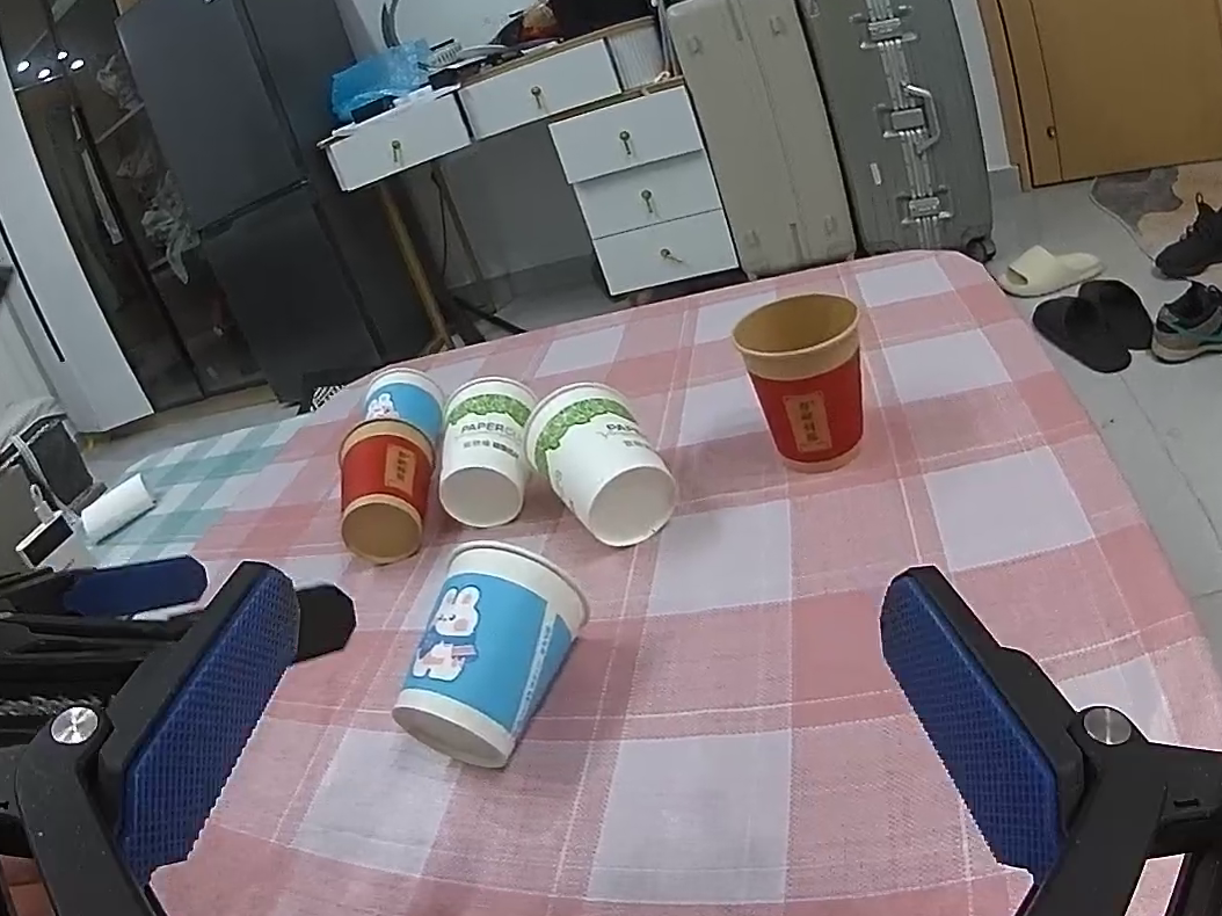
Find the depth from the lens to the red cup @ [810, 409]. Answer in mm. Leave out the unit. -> 376
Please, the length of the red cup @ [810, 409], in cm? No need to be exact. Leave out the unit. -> 10
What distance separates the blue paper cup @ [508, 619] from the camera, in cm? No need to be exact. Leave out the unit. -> 29
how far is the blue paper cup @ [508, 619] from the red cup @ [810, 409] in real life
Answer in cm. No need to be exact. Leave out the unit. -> 20
